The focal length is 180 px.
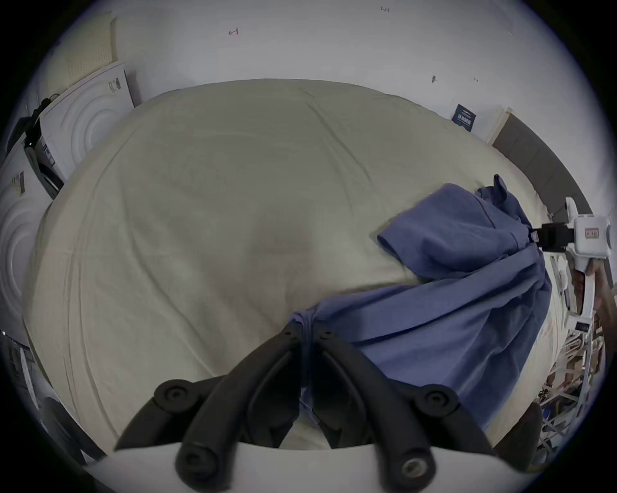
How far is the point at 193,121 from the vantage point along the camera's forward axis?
255 millimetres

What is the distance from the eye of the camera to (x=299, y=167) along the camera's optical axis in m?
0.19

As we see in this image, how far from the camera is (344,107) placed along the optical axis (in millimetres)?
334

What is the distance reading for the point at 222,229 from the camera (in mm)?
141

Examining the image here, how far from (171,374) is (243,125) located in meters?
0.33

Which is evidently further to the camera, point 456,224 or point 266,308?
point 456,224

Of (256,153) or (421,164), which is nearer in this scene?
(256,153)

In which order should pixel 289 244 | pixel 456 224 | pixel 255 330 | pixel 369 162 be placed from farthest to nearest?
pixel 369 162, pixel 456 224, pixel 289 244, pixel 255 330

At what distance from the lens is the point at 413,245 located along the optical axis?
15.1cm

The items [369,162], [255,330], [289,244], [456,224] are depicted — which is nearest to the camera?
[255,330]

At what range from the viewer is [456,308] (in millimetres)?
126

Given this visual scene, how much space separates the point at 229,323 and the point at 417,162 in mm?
317

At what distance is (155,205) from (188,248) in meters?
0.08

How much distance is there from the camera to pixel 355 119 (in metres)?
0.29

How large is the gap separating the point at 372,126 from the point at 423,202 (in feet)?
0.68

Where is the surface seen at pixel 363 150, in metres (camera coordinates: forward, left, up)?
(0.223, -0.075, 0.135)

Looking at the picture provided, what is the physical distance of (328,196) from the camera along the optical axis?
0.17m

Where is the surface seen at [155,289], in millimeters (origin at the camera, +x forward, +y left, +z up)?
(110, 124, -34)

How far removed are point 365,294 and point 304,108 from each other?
0.36m

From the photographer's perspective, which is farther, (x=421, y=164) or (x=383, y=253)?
(x=421, y=164)

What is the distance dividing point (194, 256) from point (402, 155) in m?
0.30

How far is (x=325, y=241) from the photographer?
0.14 meters

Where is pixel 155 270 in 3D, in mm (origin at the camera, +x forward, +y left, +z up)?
(117, 130, -19)
